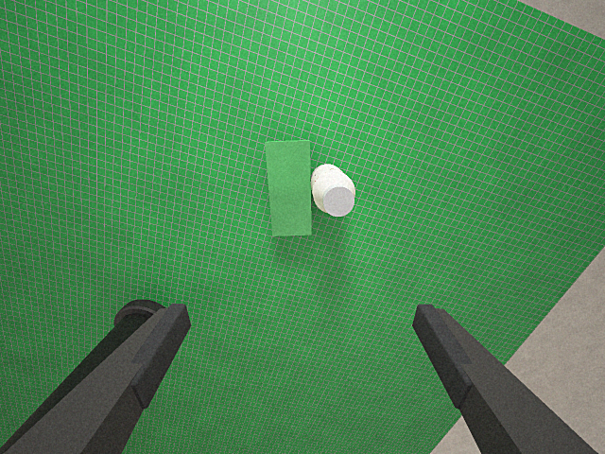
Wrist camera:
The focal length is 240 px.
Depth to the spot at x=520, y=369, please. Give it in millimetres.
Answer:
1524
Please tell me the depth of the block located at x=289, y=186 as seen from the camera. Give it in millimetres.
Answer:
296
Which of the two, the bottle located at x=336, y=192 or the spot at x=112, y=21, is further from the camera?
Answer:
spot at x=112, y=21
